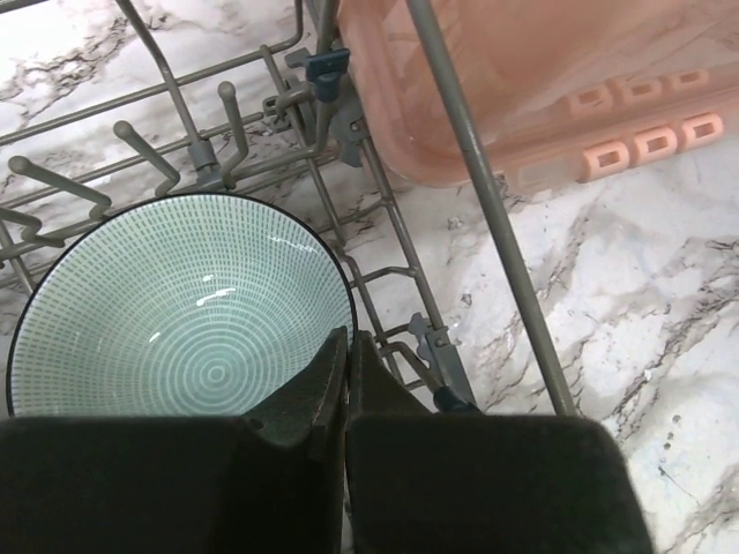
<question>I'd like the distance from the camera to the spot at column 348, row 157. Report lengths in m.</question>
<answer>0.171 m</answer>
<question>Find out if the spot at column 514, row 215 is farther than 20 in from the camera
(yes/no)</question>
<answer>no</answer>
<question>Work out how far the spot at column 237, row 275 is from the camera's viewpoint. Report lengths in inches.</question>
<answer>8.1 in</answer>
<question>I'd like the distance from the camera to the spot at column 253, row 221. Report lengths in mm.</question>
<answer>197 mm</answer>
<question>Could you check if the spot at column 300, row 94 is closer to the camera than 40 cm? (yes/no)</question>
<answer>yes</answer>
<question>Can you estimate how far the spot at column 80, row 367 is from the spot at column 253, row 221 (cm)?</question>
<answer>8.7 cm</answer>
